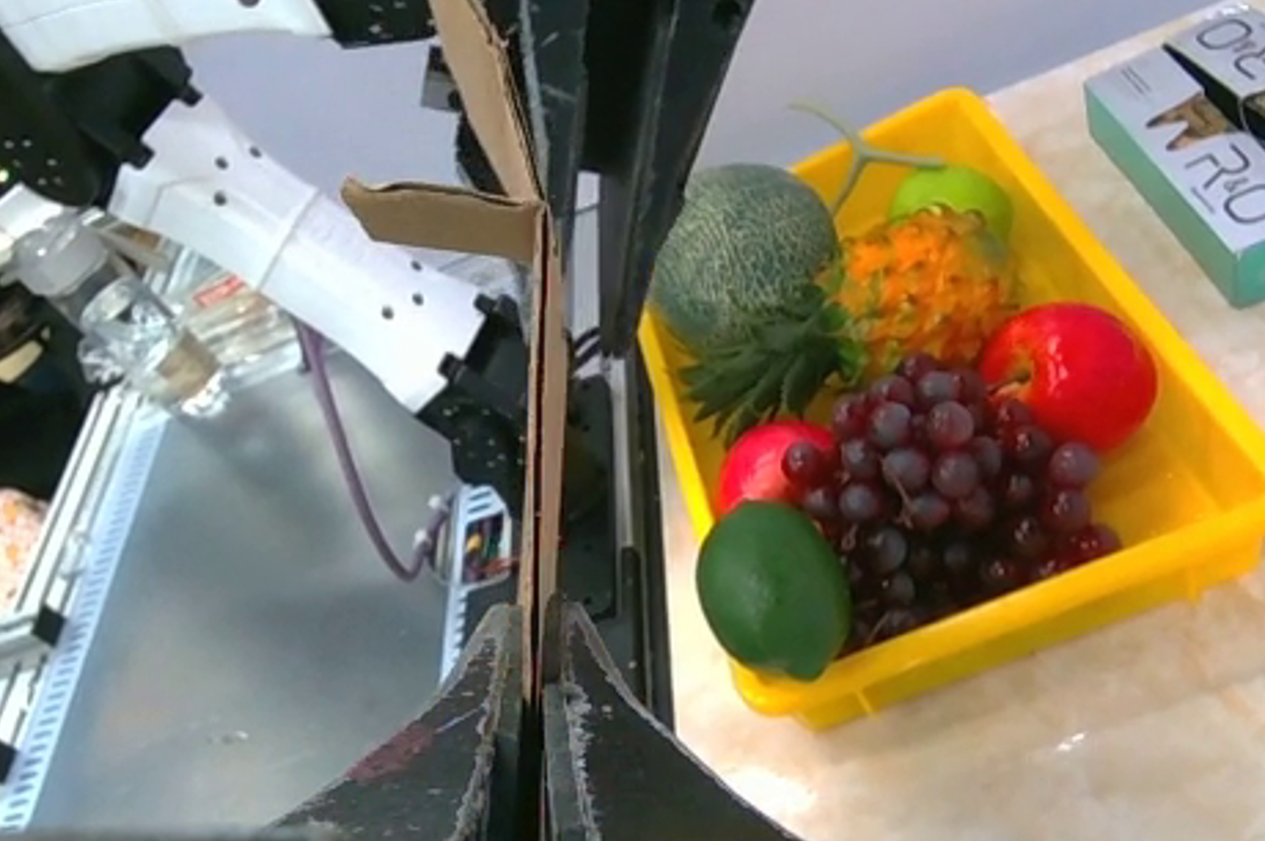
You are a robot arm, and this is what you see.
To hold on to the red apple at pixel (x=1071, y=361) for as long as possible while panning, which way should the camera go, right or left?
right
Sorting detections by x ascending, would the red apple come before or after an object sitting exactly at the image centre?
after
